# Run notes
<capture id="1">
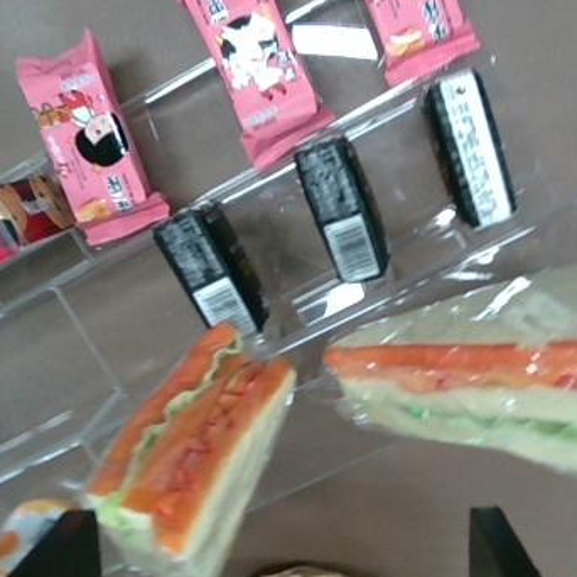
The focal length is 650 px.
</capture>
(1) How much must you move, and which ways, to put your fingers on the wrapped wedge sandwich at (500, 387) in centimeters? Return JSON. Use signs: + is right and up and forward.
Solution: {"right_cm": 7, "up_cm": 0, "forward_cm": 10}
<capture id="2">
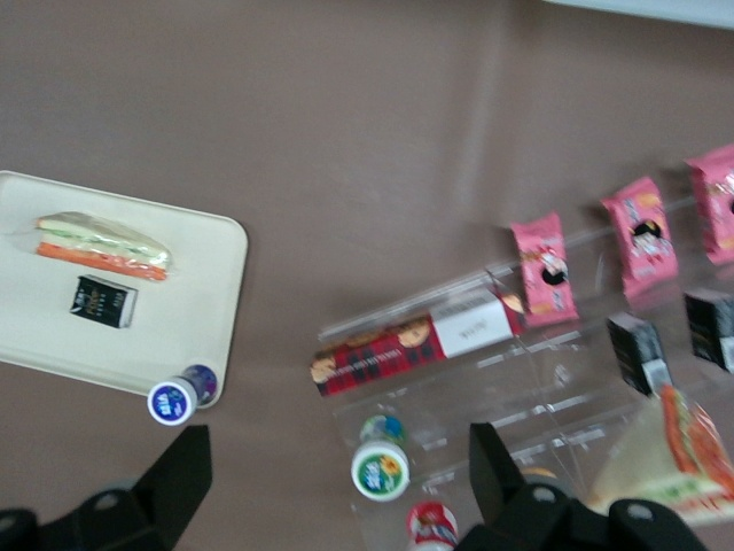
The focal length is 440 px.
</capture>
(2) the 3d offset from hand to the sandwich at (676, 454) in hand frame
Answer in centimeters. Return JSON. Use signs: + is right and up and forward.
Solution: {"right_cm": 25, "up_cm": -11, "forward_cm": 18}
